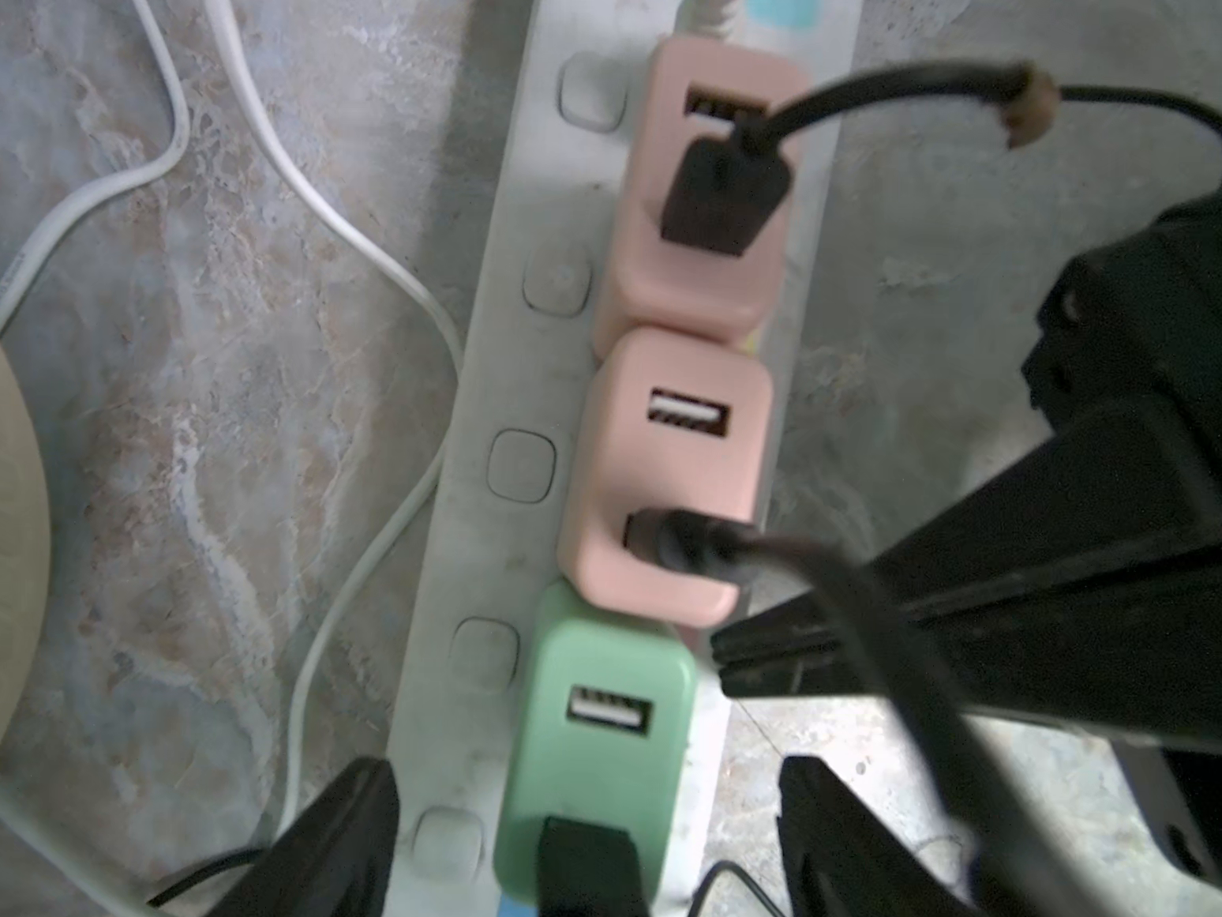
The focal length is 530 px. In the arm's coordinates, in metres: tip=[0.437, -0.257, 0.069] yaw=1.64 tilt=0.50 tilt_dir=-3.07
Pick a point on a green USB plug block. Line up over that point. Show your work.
Green USB plug block: pixel (597, 758)
Spot straight below the gripper: (586, 782)
Error right in the picture ≈ 0.002 m
Error up in the picture ≈ 0.012 m
Picture right, in the arm's axes = (cos(yaw), sin(yaw)) = (cos(1.64), sin(1.64)) = (-0.069, 0.998)
Picture up, in the arm's axes = (-sin(yaw), cos(yaw)) = (-0.998, -0.069)
Move = error right × picture right + error up × picture up = 0.002 × (-0.069, 0.998) + 0.012 × (-0.998, -0.069) = (-0.012, 0.001) m
Goal = tip + move = (0.437, -0.257) + (-0.012, 0.001) = (0.425, -0.256) m
Length of the move = √((-0.012)² + 0.001²) = 0.012 m
Lined up before moving (within 0.02 m)? 0.012 < 0.02, so yes
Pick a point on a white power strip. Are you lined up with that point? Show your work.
White power strip: pixel (529, 360)
Spot straight below the gripper: (586, 782)
Error right in the picture ≈ -0.014 m
Error up in the picture ≈ 0.078 m
Picture right, in the arm's axes = (cos(yaw), sin(yaw)) = (cos(1.64), sin(1.64)) = (-0.069, 0.998)
Picture up, in the arm's axes = (-sin(yaw), cos(yaw)) = (-0.998, -0.069)
Move = error right × picture right + error up × picture up = -0.014 × (-0.069, 0.998) + 0.078 × (-0.998, -0.069) = (-0.077, -0.019) m
Goal = tip + move = (0.437, -0.257) + (-0.077, -0.019) = (0.360, -0.276) m
Length of the move = √((-0.077)² + (-0.019)²) = 0.079 m
Lined up (within 0.02 m)? 0.079 ≥ 0.02, so no
